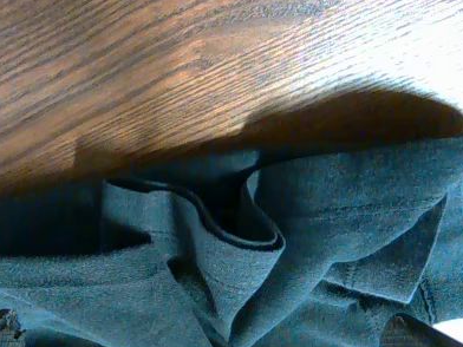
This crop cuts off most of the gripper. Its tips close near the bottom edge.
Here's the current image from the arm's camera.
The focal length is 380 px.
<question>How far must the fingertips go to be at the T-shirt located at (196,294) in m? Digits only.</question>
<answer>0.075</answer>
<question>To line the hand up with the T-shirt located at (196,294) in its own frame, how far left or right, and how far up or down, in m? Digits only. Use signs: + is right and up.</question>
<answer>-0.003, -0.041</answer>
